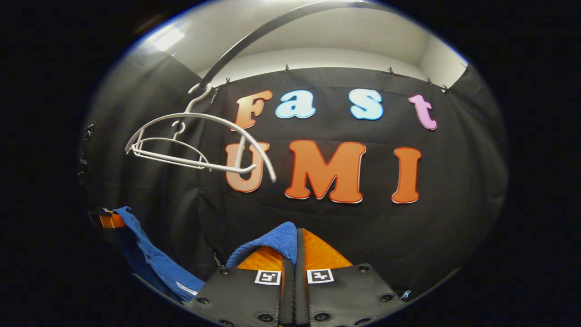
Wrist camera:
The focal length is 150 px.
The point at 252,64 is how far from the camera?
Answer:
123.2cm
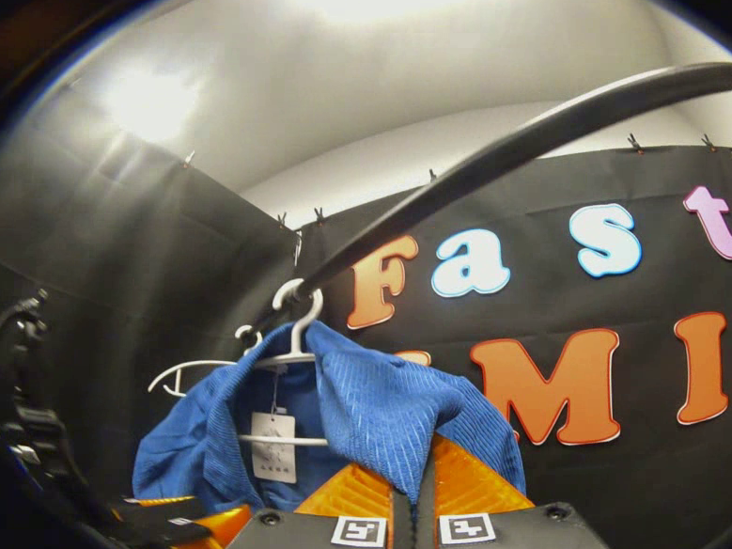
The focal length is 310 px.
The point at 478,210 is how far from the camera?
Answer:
90.4cm
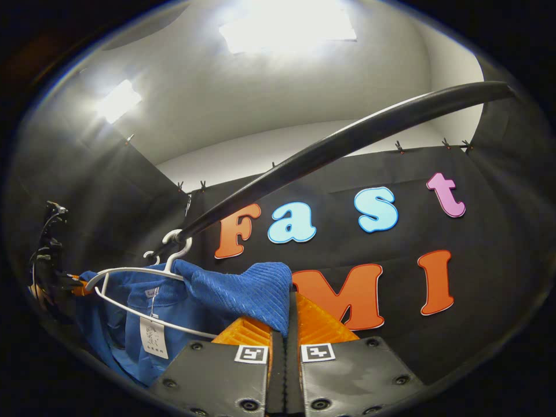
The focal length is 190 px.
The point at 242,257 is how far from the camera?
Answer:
88.7cm
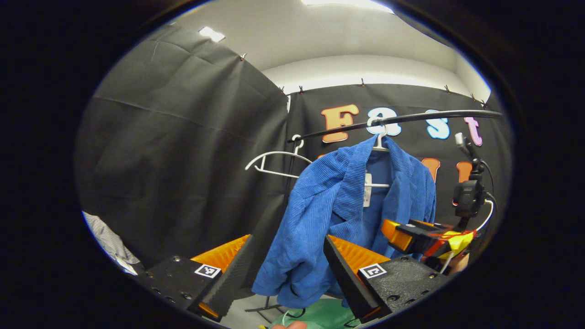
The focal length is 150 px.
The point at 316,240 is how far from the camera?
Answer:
22.1cm
